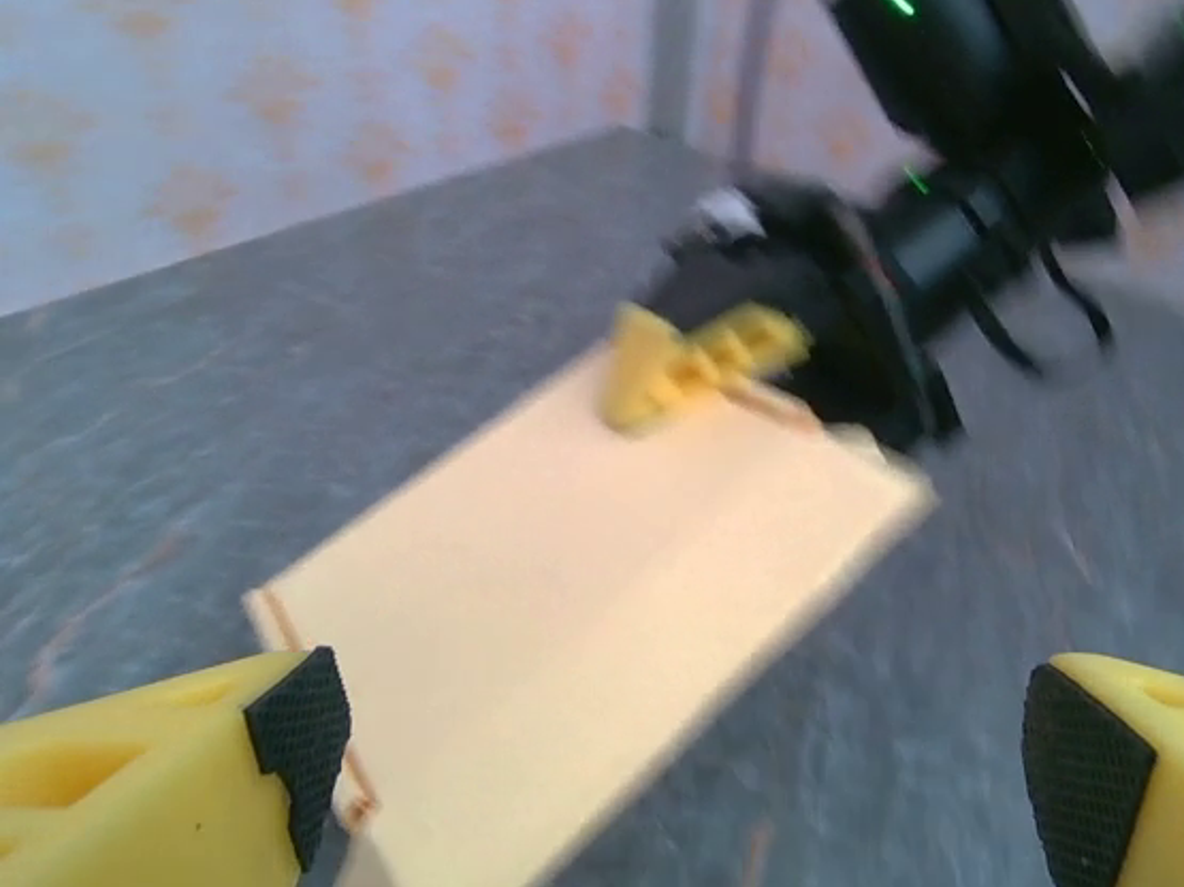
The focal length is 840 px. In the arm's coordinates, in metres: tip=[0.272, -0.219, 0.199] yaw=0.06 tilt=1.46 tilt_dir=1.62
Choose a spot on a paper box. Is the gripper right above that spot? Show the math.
Paper box: at (577, 615)
Where the gripper would land: below the image
Gap right in the image ≈ -0.019 m
Gap up in the image ≈ 0.086 m
Image right, in the arm's axes = (cos(yaw), sin(yaw)) = (cos(0.06), sin(0.06)) = (0.998, 0.060)
Image up, in the arm's axes = (-sin(yaw), cos(yaw)) = (-0.060, 0.998)
Move = gap right × image right + gap up × image up = -0.019 × (0.998, 0.060) + 0.086 × (-0.060, 0.998) = (-0.024, 0.085) m
Target = tip + move = (0.272, -0.219) + (-0.024, 0.085) = (0.248, -0.134) m
Distance to move = √((-0.024)² + 0.085²) = 0.088 m
Lined up (within 0.02 m)? 0.088 ≥ 0.02, so no
